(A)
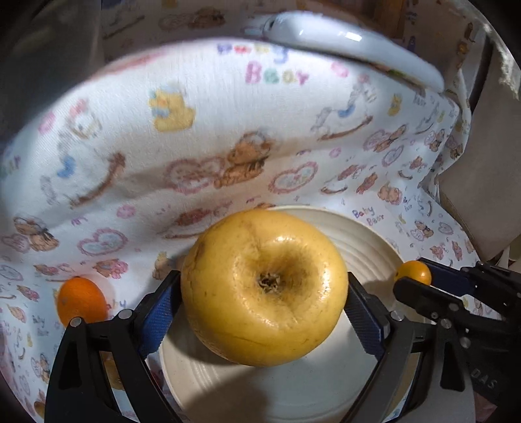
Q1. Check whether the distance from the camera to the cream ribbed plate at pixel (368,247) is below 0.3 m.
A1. yes

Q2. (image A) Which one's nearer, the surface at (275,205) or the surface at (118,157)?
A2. surface at (118,157)

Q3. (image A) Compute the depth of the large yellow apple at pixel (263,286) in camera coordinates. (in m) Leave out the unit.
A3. 0.079

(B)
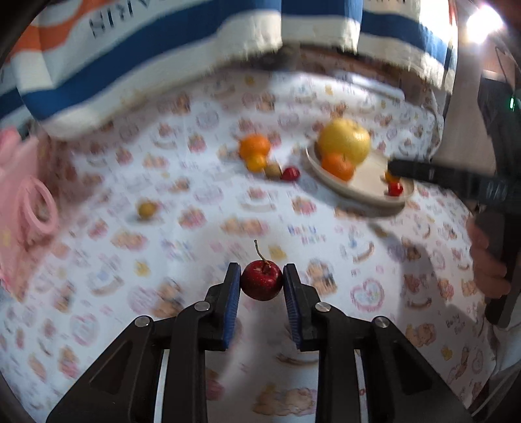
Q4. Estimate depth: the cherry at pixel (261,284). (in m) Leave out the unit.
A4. 0.113

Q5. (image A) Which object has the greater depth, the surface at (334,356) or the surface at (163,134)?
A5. surface at (334,356)

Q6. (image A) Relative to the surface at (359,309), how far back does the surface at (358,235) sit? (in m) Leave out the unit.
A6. 0.080

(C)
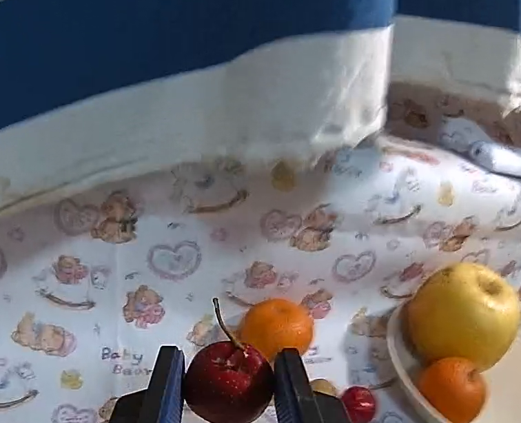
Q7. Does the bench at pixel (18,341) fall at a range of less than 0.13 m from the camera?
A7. no

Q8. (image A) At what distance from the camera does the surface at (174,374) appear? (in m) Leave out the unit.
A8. 0.087

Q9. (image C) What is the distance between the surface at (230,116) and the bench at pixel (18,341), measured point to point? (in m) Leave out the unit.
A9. 0.223

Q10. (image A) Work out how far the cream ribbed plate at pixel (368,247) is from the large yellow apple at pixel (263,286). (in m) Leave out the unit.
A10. 0.122

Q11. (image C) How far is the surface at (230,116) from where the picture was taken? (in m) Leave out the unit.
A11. 0.186

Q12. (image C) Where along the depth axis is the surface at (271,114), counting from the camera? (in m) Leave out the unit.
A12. 0.168

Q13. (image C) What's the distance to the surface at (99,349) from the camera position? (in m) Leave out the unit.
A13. 0.273

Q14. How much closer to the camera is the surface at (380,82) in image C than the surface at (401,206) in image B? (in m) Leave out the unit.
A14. 0.077

